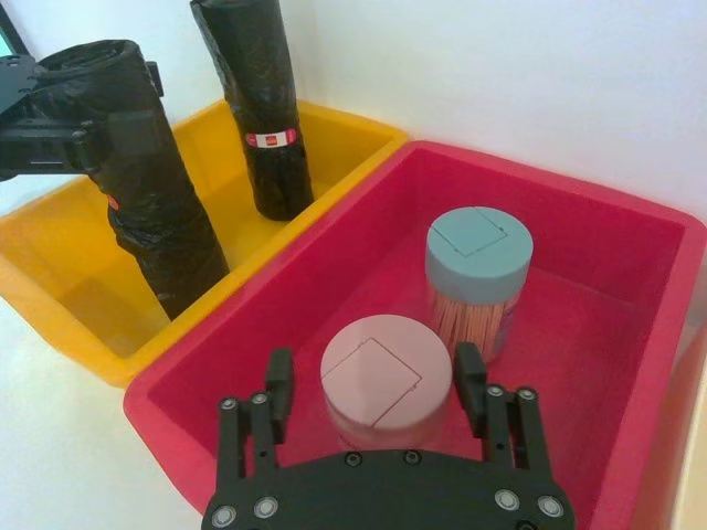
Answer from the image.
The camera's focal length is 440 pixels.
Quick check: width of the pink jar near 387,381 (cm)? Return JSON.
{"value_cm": 4.8}
